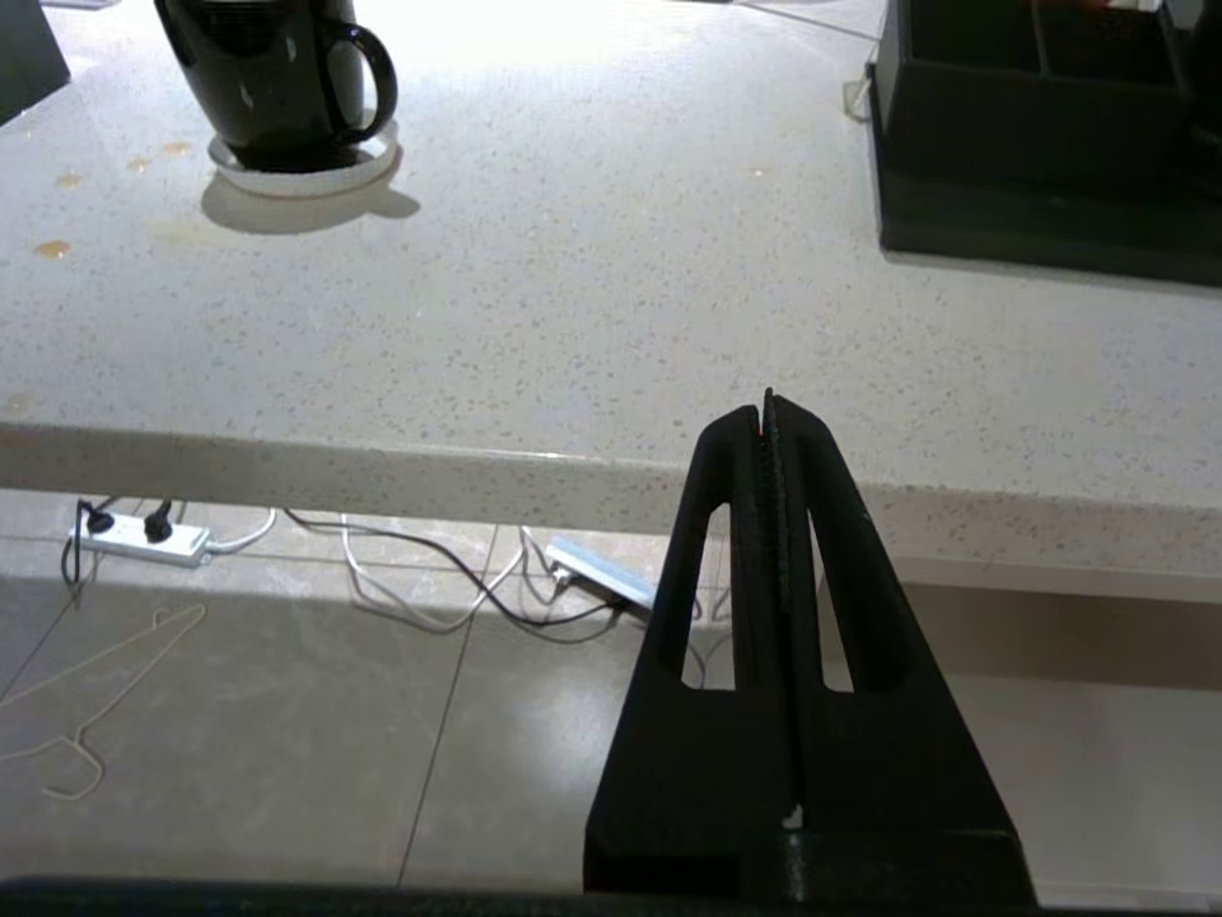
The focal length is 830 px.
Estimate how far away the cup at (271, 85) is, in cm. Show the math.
True size ≈ 9.7 cm
Edges: (190, 85), (396, 85)
Size in pixels = 396 − 190 = 206 px
Depth = focal length × true size ÷ size in pixels = 830 × 9.7 ÷ 206 = 39.1 cm
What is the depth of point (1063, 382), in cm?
34.2
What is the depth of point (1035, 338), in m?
0.362
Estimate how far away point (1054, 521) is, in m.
0.309
